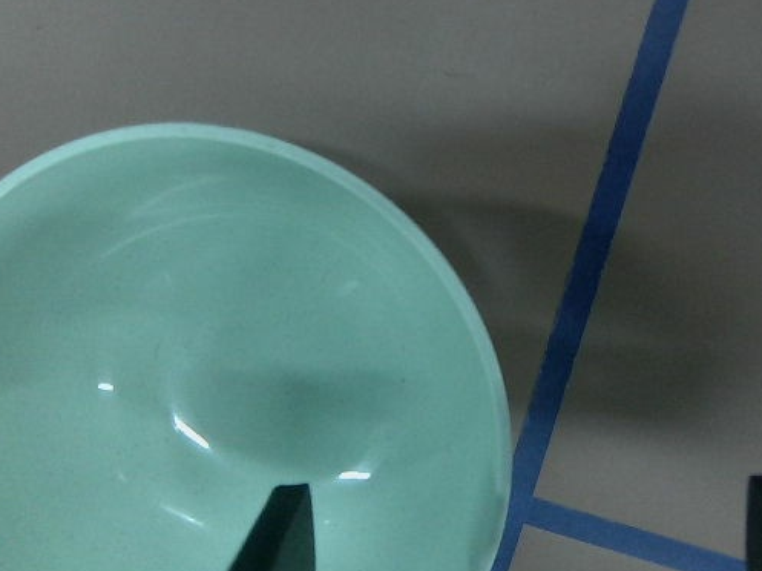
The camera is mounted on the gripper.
(1) does the gripper need to shift right to line up with the green bowl at x=215, y=323
Answer in JSON.
Solution: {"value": false}
(2) What distance along the pointing axis separates the jaws from the green bowl at x=215, y=323, in cm? Answer in JSON.
Solution: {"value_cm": 5.7}
